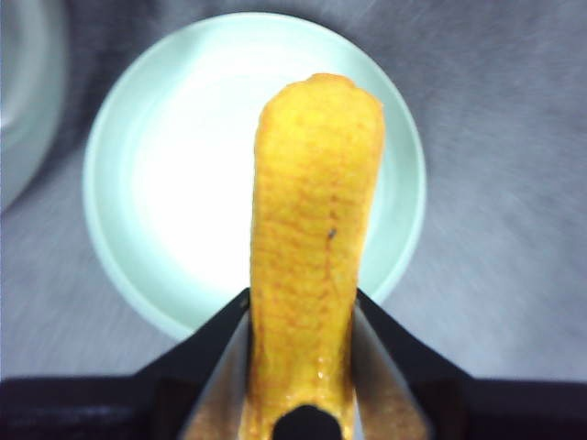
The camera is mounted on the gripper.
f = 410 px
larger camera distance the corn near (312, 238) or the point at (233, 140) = The point at (233, 140)
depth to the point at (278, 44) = 244 millimeters
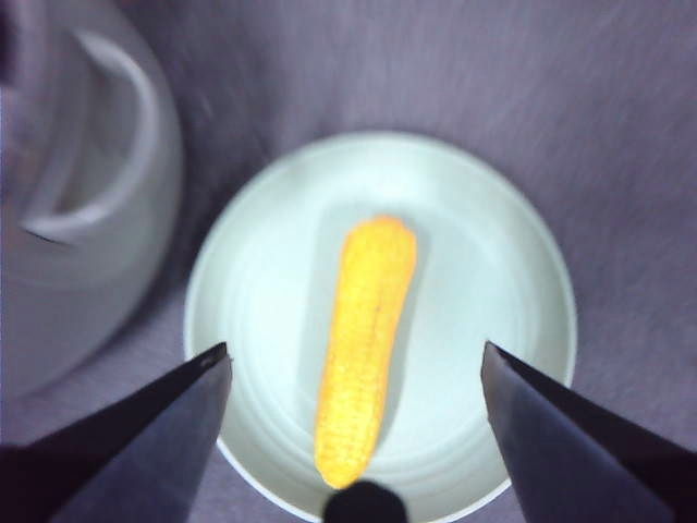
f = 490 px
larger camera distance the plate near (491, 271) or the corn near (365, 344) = The plate
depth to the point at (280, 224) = 285 millimeters
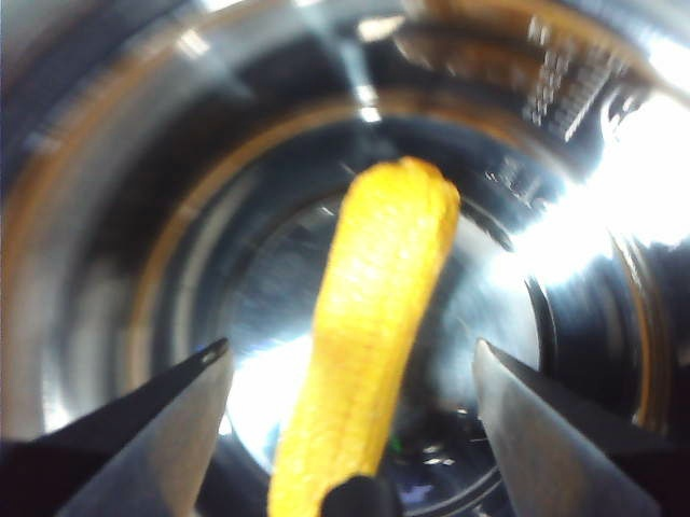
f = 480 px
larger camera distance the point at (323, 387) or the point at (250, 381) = The point at (250, 381)
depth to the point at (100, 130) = 166 millimeters
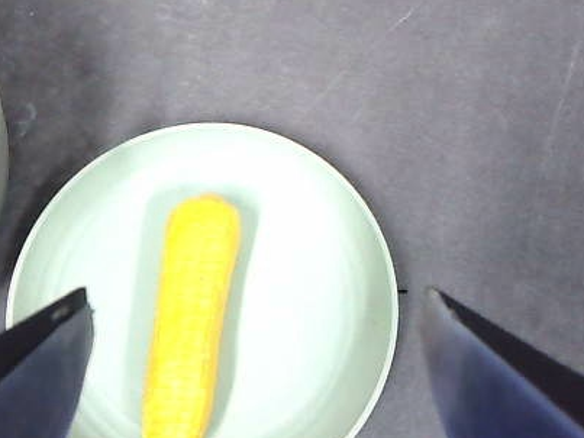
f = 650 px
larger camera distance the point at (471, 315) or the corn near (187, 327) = The corn near (187, 327)
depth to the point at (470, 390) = 112 millimeters
